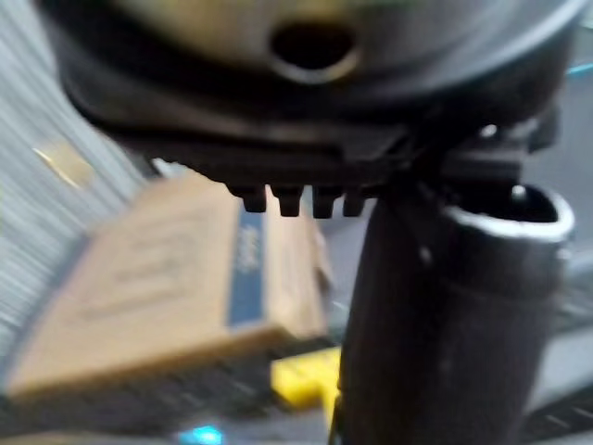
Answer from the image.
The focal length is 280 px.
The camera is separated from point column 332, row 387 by 10.2 inches.
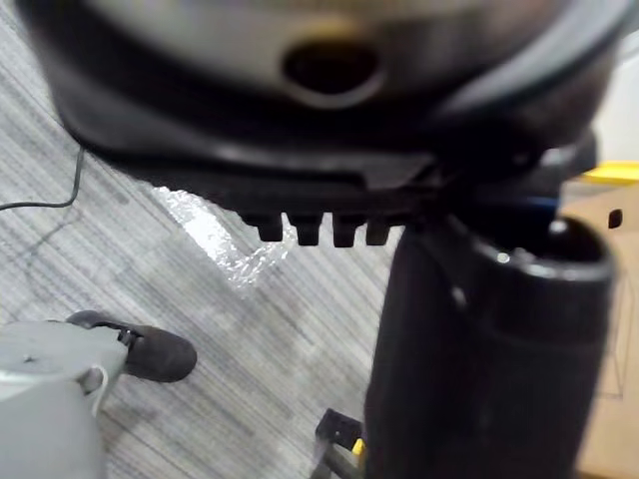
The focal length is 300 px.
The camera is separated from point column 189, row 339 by 22.1 inches.
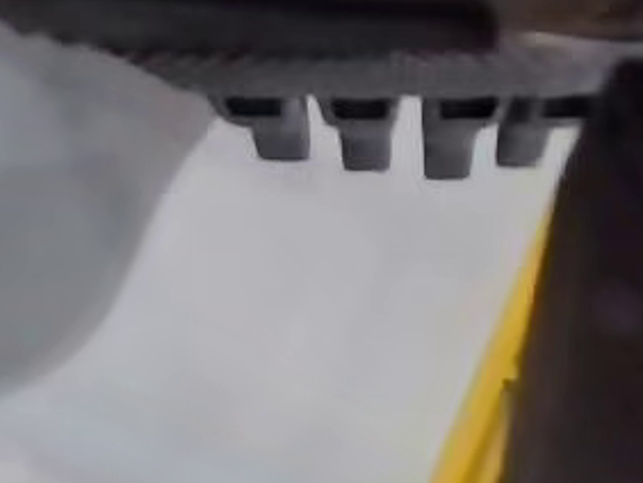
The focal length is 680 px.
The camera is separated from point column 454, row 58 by 2.4 inches.
